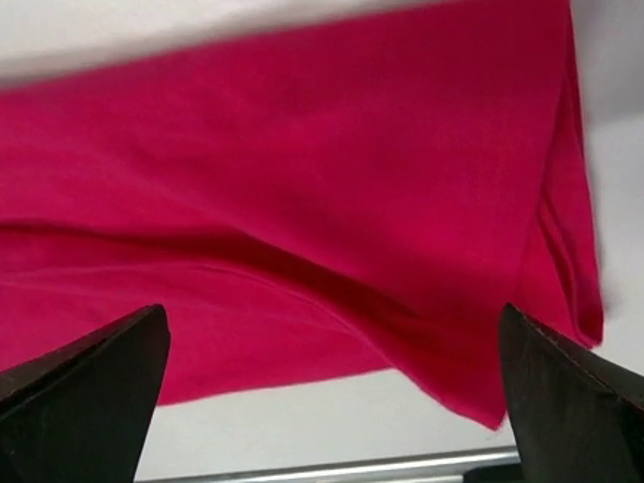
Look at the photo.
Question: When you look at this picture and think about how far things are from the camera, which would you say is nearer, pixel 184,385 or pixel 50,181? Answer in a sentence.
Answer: I'd say pixel 50,181.

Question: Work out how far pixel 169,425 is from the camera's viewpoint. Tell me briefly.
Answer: About 13.5 inches from the camera.

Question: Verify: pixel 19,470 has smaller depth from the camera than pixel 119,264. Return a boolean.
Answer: True

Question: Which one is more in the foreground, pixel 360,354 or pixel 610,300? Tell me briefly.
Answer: pixel 610,300

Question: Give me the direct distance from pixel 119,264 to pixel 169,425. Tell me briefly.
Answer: Estimated: 5.6 inches.

